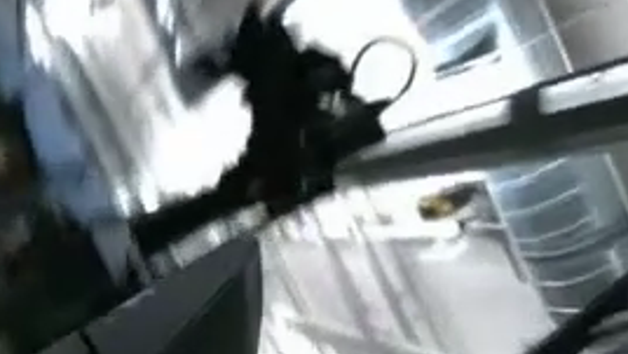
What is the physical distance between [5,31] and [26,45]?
0.17 m

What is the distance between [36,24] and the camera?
5525 millimetres

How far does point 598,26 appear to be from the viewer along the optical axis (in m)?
2.61

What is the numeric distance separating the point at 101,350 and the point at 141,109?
5.53 m

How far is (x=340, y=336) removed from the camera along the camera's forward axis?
5.63 metres

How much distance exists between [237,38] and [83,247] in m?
0.34

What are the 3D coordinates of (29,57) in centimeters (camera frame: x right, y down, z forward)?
(-200.4, -85.7, 558.5)

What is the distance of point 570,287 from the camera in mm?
3186

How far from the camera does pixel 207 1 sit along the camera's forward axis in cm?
476.8

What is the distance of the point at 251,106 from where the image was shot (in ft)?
2.39

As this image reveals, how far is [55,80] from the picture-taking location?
220.11 inches

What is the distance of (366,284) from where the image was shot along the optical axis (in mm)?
5297

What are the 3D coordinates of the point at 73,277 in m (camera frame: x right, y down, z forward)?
(-0.263, 0.110, 0.877)

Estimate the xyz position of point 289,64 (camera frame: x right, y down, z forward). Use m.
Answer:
(-0.021, -0.103, 0.691)

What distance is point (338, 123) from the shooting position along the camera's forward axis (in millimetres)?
712
